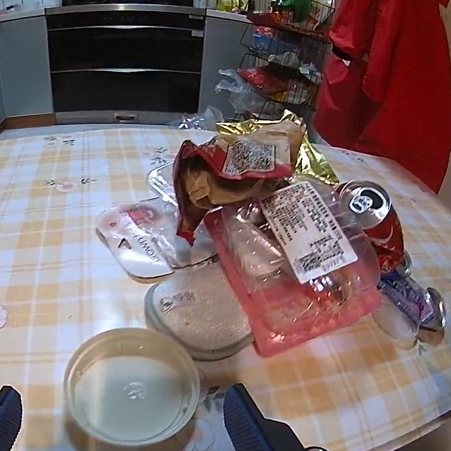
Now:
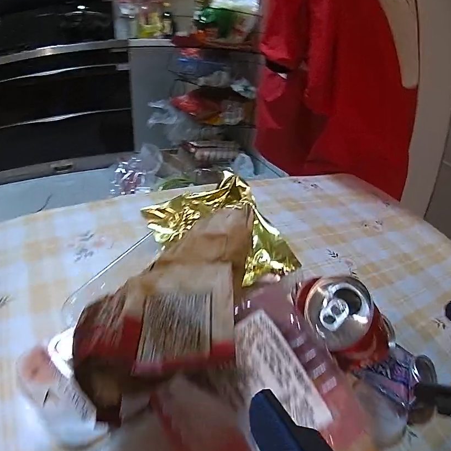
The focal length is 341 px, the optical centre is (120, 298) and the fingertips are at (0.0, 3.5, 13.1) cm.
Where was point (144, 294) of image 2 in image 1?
[229, 140]
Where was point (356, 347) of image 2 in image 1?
[376, 231]
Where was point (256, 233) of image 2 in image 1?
[306, 154]
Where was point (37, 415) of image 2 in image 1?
[112, 254]
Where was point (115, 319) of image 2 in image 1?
[210, 144]
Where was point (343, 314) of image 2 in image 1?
[367, 206]
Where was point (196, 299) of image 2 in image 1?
[265, 145]
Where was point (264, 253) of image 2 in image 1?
[310, 171]
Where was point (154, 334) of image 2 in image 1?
[234, 161]
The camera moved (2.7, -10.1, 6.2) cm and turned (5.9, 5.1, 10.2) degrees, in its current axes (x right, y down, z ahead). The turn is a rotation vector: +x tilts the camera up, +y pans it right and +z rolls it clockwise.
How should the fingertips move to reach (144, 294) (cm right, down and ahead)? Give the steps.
In image 1: (229, 140)
Lens distortion: too large to triangulate
Depth: about 17.9 cm
Right of the camera = (x - centre x) * depth / focal length = (144 - 120) * 17.9 / 341 = 1.3 cm
Down from the camera = (y - centre y) * depth / focal length = (294 - 298) * 17.9 / 341 = -0.2 cm
From the fingertips = (right, down, depth) - fingertips = (1.3, -0.2, 17.9) - (0.0, 3.5, 13.1) = (1.3, -3.7, 4.8) cm
Between the fingers? no
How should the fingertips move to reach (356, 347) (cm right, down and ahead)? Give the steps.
In image 1: (376, 231)
Lens distortion: too large to triangulate
Depth: about 18.7 cm
Right of the camera: about 15.8 cm
Down from the camera: about 3.3 cm
From the fingertips = (right, down, depth) - fingertips = (15.8, 3.3, 18.7) - (0.0, 3.5, 13.1) = (15.8, -0.2, 5.6) cm
Between the fingers? no
